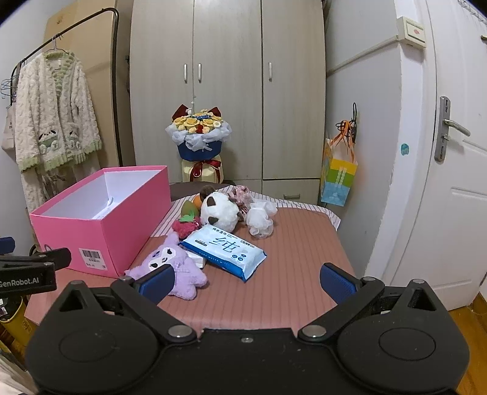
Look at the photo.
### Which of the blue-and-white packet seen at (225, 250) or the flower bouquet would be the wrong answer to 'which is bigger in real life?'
the blue-and-white packet

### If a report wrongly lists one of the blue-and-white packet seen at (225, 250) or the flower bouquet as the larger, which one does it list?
the blue-and-white packet

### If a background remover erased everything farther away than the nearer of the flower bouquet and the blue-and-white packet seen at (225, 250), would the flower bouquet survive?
no

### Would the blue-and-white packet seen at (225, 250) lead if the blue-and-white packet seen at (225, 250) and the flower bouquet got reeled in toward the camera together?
yes

